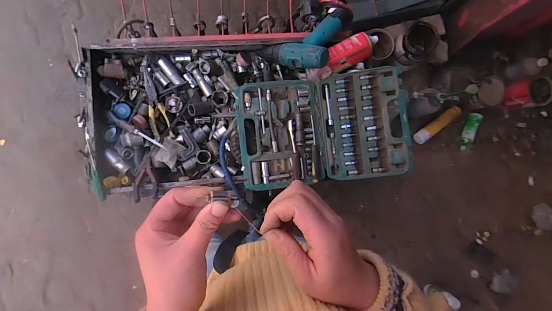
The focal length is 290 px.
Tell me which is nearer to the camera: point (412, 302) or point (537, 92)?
point (412, 302)

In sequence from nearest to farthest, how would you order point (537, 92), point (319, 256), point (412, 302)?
point (319, 256) → point (412, 302) → point (537, 92)

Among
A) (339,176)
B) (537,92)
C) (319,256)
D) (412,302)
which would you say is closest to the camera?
(319,256)

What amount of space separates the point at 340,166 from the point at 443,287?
1.341 meters

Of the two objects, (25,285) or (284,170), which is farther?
(25,285)

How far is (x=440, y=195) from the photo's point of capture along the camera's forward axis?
150.4 cm

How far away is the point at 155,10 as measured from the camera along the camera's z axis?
140.5 centimetres

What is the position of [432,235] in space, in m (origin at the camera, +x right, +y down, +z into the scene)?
(0.819, 0.417, 1.495)

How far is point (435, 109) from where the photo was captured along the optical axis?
4.154ft

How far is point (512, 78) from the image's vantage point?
129.0cm

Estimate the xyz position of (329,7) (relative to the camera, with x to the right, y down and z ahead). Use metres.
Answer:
(0.141, -0.388, 0.753)

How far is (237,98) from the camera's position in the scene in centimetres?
67.6

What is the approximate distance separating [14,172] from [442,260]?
6.984 ft

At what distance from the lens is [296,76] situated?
740 mm

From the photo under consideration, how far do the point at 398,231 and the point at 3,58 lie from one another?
6.834 feet

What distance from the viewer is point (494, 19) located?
115.5 centimetres

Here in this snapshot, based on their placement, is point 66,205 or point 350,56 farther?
point 66,205

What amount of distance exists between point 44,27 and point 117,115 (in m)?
1.082

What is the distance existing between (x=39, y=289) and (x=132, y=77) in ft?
3.837

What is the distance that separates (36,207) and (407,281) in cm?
160.9

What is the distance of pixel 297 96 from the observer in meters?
0.689

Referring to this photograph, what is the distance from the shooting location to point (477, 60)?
4.442 feet

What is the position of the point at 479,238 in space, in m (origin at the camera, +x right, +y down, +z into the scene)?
(1.090, 0.441, 1.531)
